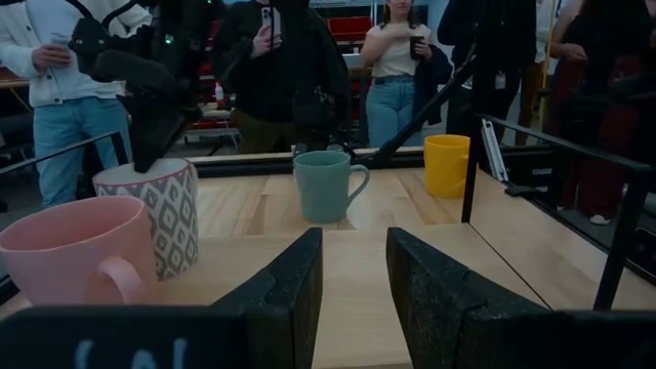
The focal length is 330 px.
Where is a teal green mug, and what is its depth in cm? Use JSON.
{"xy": [324, 168], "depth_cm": 48.2}
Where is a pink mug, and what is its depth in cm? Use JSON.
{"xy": [76, 249], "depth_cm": 21.0}
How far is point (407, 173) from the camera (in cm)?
78.3
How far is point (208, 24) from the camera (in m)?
0.346
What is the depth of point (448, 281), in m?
0.069
